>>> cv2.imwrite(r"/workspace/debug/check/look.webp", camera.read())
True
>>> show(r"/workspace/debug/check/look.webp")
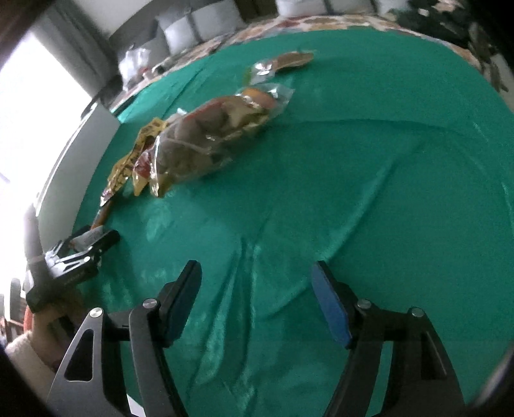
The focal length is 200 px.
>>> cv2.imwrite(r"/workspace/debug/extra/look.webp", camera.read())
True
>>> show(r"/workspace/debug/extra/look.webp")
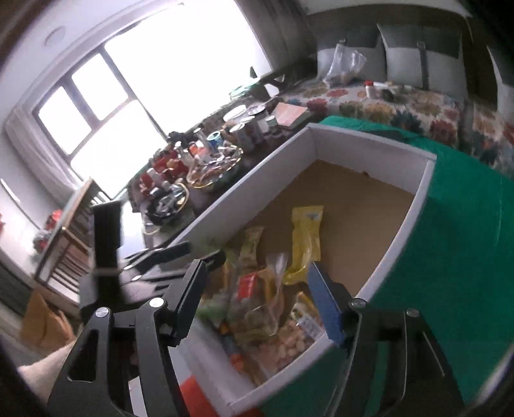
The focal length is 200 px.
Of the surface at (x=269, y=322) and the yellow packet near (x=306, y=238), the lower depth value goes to the surface at (x=269, y=322).
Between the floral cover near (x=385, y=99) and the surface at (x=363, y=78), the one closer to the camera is the floral cover near (x=385, y=99).
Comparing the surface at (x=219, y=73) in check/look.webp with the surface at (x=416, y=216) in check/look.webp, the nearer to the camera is the surface at (x=416, y=216) in check/look.webp.
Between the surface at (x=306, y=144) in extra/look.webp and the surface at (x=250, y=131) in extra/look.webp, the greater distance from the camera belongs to the surface at (x=250, y=131) in extra/look.webp.
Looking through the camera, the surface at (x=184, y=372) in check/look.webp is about 5 in away.
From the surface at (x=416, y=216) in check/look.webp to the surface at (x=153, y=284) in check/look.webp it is 9 in.
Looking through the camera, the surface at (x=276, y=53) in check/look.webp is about 11 in away.
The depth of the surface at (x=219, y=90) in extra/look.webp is 100 in.
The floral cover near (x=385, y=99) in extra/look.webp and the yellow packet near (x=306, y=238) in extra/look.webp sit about 35 in from each other.
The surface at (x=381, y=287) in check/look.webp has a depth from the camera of 4 in.
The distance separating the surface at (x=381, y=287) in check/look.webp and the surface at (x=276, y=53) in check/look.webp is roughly 16 in.
